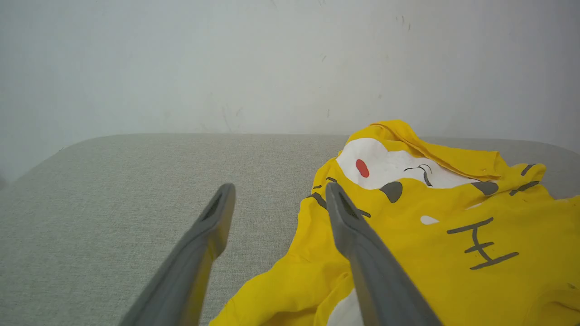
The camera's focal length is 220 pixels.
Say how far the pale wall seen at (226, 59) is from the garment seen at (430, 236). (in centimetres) I get 49.3 centimetres.
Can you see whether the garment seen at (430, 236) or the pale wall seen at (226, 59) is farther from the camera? The pale wall, I'd say.
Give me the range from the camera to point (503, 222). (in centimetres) It's about 20.6 centimetres away.
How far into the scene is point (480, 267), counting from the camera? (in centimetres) Approximately 17.4 centimetres.
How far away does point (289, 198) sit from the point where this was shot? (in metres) Depth: 0.250 metres.
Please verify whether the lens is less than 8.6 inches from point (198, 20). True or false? false
